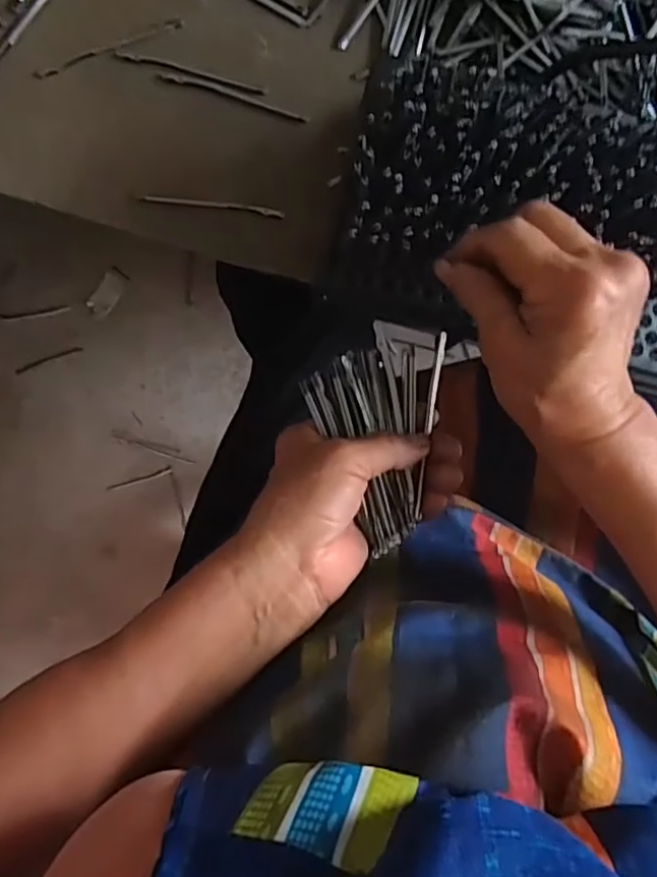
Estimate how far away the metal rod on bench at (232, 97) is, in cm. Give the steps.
Opposite edges: (156, 73), (307, 118)
Actual size ≈ 11.2 cm
Size in pixels = √((307 - 156)² + (118 - 73)²) = 158 px
Focal length ≈ 620 px
Depth = focal length · actual size / size in pixels = 620 · 11.2 / 158 = 43.9 cm
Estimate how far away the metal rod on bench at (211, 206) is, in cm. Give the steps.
Opposite edges: (141, 196), (284, 214)
Actual size ≈ 10.4 cm
Size in pixels = √((284 - 141)² + (214 - 196)²) = 144 px
Depth = focal length · actual size / size in pixels = 620 · 10.4 / 144 = 44.8 cm
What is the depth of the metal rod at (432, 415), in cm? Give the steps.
Opposite edges: (443, 331), (415, 519)
Actual size ≈ 10.7 cm
Size in pixels = √((443 - 415)² + (519 - 331)²) = 190 px
Depth = focal length · actual size / size in pixels = 620 · 10.7 / 190 = 34.9 cm
